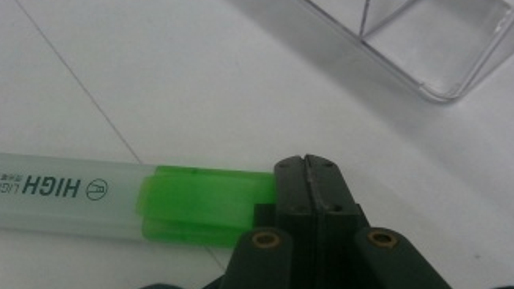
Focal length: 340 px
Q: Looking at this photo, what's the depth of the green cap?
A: 10.2 cm.
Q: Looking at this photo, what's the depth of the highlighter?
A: 10.7 cm.
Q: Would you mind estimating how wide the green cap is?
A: 2.3 cm.
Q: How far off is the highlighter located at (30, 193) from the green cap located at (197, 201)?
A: 5.4 cm.
